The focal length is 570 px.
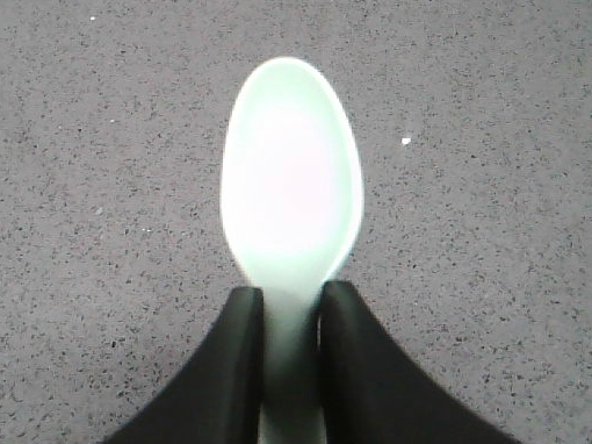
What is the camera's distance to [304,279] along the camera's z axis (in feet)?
0.40

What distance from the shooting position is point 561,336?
1.146 ft

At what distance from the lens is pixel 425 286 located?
0.36 m

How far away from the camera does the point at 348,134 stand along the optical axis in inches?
4.83

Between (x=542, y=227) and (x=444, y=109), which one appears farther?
(x=444, y=109)

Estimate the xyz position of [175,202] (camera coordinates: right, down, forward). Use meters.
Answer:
(-0.080, -0.013, 0.377)

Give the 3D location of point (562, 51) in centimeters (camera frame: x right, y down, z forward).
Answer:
(21.5, -13.8, 46.0)

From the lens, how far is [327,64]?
44.2 cm

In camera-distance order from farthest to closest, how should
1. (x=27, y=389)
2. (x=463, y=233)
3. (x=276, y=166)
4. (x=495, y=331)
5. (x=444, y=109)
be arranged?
(x=444, y=109), (x=463, y=233), (x=495, y=331), (x=27, y=389), (x=276, y=166)

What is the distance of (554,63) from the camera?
0.45 meters

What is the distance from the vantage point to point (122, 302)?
1.132 ft

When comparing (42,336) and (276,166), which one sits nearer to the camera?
(276,166)

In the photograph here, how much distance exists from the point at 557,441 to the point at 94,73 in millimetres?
386

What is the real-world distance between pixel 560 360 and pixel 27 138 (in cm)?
37.0

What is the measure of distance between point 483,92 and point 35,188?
0.33 meters

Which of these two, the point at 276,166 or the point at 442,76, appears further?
the point at 442,76

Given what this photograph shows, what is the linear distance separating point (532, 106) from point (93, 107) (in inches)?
12.83

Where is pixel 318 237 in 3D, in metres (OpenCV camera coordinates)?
(0.005, 0.003, 0.123)

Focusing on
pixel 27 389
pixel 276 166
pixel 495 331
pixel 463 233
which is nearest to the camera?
pixel 276 166

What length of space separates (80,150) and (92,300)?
0.363ft

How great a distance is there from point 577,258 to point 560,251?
1.1cm

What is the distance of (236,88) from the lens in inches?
16.75

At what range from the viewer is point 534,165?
0.41 meters
